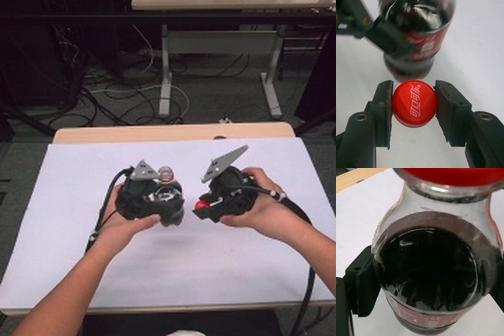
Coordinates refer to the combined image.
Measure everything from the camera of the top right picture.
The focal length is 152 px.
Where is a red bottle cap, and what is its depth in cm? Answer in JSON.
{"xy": [414, 103], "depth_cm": 9.0}
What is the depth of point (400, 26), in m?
0.113
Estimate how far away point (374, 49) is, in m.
0.303
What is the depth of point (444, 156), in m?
0.239
